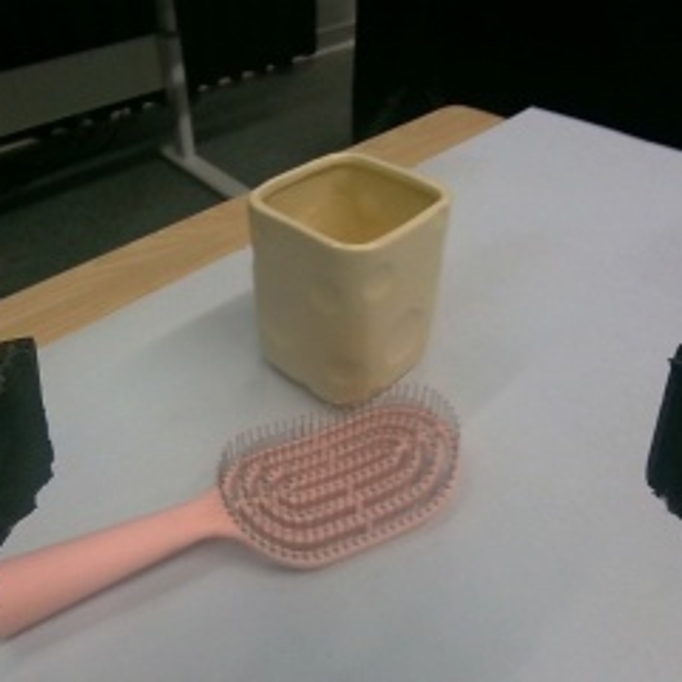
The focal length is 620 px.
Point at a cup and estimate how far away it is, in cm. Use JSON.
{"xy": [345, 217], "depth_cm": 35.7}
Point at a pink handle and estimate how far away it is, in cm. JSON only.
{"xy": [66, 572], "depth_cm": 25.4}
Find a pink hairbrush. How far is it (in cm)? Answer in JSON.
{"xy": [333, 478], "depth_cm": 29.9}
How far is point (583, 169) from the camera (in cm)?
55.5
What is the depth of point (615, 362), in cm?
37.0
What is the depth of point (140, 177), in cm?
190.3
